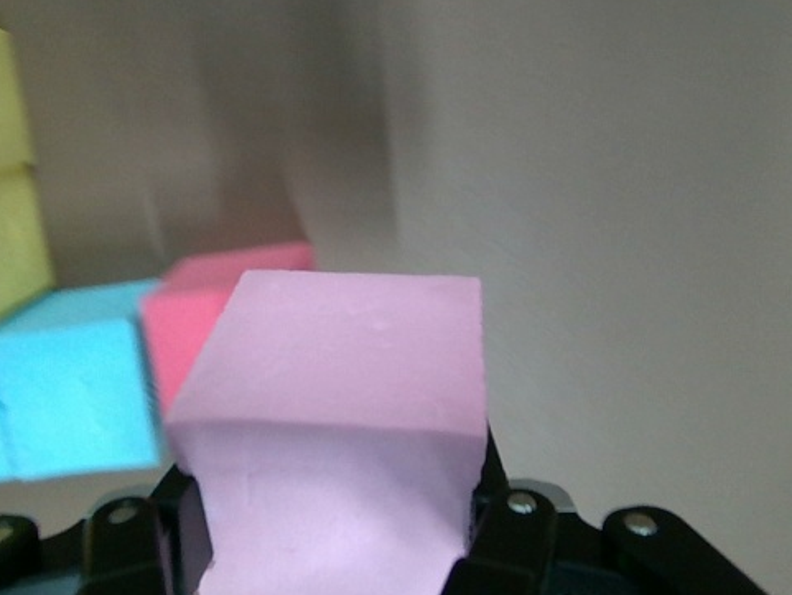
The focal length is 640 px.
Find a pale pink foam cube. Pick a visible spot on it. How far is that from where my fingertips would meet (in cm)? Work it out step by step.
Where the fingertips would meet: at (345, 440), depth ~ 16.4 cm
Pale pink foam cube: at (326, 421), depth ~ 11.8 cm
Forward = object depth - fingertip depth = 11.8 - 16.4 = -4.6 cm
Right of the fingertips ~ 0.0 cm
Down from the fingertips ~ -2.0 cm
Total distance = sqrt(forward**2 + right**2 + down**2) = sqrt((-4.6)**2 + 0.0**2 + (-2.0)**2) = 5.0 cm
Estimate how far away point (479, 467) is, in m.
0.123
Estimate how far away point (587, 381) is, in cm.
31.3
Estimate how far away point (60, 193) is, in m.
0.294
